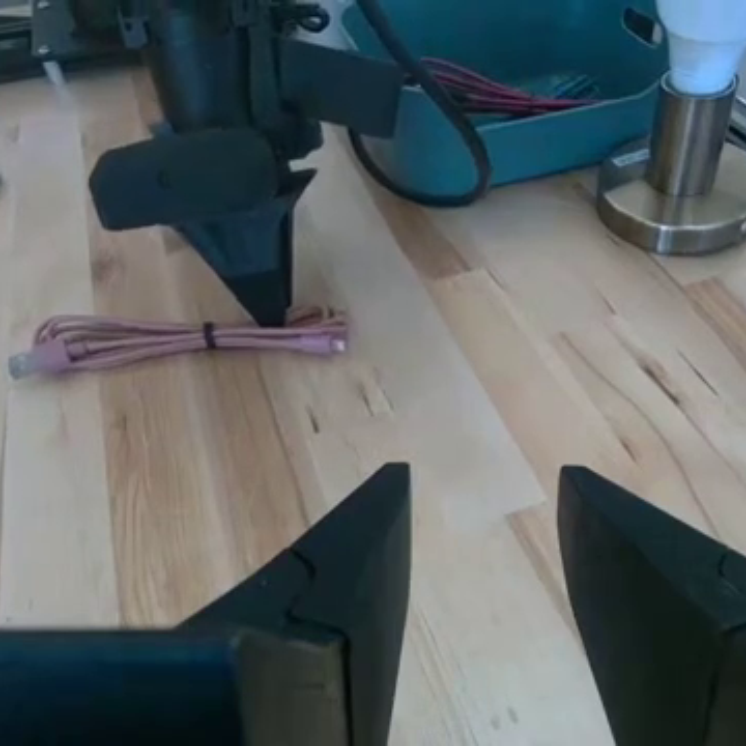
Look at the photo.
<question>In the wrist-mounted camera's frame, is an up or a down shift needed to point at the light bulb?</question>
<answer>Up.</answer>
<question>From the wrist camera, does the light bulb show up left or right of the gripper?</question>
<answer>Right.</answer>
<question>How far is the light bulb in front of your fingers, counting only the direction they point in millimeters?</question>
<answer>About 264 mm.</answer>
